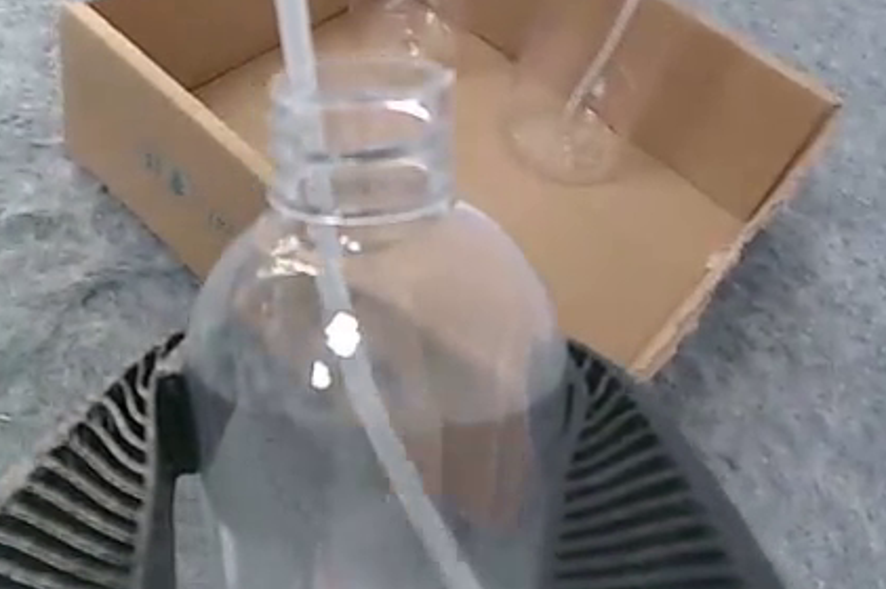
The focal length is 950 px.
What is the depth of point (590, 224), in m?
0.29
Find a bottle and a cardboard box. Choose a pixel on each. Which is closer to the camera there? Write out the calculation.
Bottle: at (381, 421), depth ≈ 10.0 cm
Cardboard box: at (184, 114), depth ≈ 21.2 cm
Compare the depths: 10.0 < 21.2
Closer to the camera: bottle
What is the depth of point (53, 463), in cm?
9.6
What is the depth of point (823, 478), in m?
0.25
